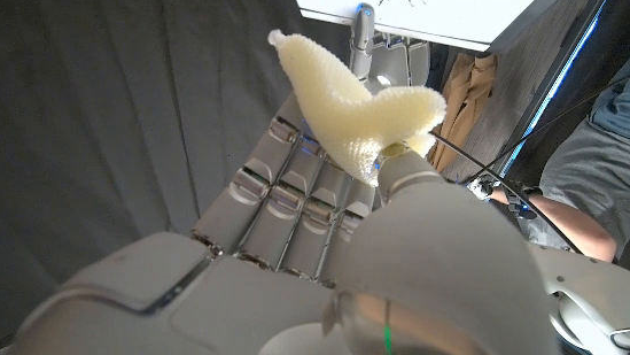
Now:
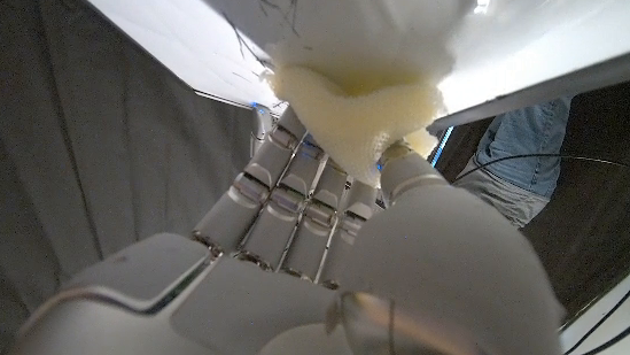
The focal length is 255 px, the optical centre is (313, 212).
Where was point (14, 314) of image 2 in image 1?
[127, 240]
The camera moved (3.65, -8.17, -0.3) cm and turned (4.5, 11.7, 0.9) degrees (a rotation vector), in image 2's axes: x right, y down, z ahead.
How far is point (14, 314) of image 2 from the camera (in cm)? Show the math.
Same point in image 1: (127, 240)
Lens distortion: small, but non-square pixels can throw off triangulation
Depth ≈ 57.6 cm
